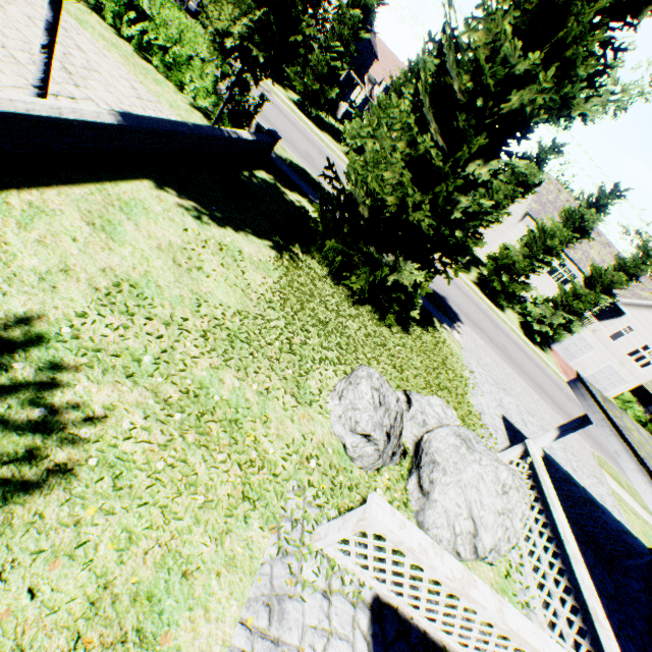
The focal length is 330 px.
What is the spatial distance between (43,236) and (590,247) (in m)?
46.6

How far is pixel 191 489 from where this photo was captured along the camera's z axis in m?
3.49

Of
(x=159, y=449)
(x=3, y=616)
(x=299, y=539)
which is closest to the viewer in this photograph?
(x=3, y=616)

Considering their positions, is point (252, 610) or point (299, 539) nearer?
point (252, 610)

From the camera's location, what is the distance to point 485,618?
3.87 metres

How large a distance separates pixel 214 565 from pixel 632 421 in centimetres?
875

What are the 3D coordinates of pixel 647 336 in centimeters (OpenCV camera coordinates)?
(3144, 105, 3189)

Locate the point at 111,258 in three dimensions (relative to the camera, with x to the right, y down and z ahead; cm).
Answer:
(-311, -98, 473)

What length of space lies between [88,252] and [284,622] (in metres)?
5.10

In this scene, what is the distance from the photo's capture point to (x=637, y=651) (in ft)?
24.6

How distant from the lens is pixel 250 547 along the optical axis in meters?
3.51

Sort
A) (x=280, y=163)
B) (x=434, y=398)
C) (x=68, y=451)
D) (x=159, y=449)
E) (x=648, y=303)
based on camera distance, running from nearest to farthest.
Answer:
1. (x=68, y=451)
2. (x=159, y=449)
3. (x=434, y=398)
4. (x=280, y=163)
5. (x=648, y=303)

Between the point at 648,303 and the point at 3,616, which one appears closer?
the point at 3,616

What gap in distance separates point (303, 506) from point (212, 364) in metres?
2.30

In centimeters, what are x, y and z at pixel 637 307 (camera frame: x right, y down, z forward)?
(2957, -179, 3097)

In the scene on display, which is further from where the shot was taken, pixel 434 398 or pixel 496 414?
pixel 496 414

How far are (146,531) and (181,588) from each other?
0.59 metres

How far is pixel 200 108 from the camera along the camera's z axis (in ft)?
36.7

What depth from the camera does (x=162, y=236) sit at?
575 cm

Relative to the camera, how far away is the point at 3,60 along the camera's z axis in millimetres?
5922

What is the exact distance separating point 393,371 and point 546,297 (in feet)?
85.4

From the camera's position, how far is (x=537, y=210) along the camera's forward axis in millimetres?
34312

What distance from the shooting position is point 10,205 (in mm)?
4203
